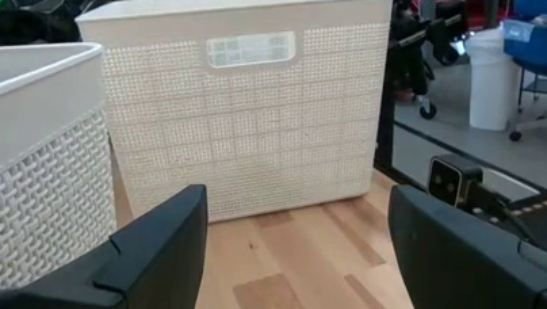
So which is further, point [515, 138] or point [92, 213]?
The more distant is point [515, 138].
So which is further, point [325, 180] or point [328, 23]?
The more distant is point [325, 180].
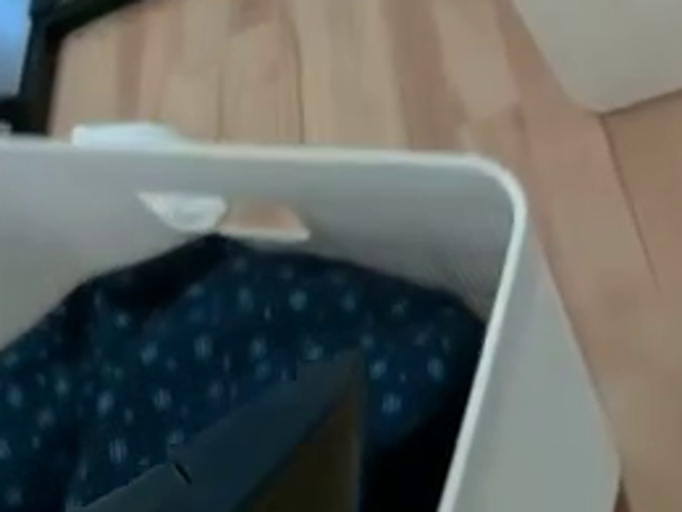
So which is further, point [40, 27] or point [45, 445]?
The more distant is point [40, 27].
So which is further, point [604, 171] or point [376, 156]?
The more distant is point [604, 171].
